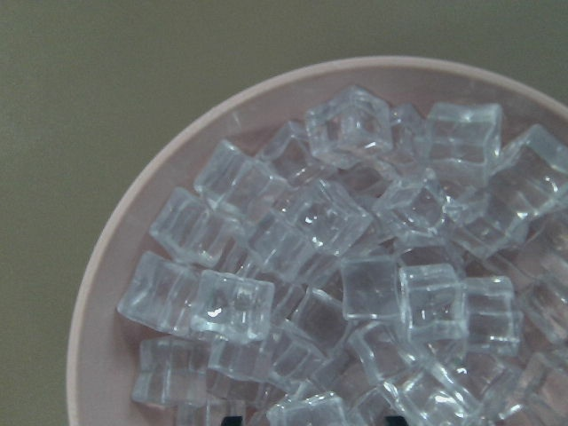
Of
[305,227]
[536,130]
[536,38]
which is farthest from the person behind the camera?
[536,38]

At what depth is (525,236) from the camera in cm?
15.1

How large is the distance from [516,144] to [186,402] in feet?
0.50

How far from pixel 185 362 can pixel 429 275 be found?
10.3cm

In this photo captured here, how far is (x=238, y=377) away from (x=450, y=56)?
200 mm

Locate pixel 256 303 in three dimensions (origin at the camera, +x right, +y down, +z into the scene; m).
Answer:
(-0.011, 0.033, 0.157)

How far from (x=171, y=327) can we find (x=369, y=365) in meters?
0.08

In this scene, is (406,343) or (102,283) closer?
(102,283)

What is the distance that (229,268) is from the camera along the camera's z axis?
16.2 centimetres

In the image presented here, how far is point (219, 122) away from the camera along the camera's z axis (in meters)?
0.14

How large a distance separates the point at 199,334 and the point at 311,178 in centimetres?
7.4

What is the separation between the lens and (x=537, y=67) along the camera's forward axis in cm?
22.7

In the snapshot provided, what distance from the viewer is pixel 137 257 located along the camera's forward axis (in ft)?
0.50

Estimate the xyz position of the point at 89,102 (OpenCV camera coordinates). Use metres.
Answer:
(-0.112, -0.065, 0.237)

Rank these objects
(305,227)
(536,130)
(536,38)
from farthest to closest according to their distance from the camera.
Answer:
(536,38), (305,227), (536,130)

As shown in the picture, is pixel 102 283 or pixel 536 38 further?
pixel 536 38

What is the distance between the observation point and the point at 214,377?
0.562ft

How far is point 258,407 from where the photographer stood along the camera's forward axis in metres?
0.19

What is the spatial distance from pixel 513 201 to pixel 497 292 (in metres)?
0.04

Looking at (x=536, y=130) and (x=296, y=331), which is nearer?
(x=536, y=130)

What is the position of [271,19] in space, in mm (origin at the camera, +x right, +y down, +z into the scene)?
(-8, -111, 235)

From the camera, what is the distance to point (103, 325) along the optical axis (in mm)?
144

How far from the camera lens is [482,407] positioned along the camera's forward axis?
16.2 cm
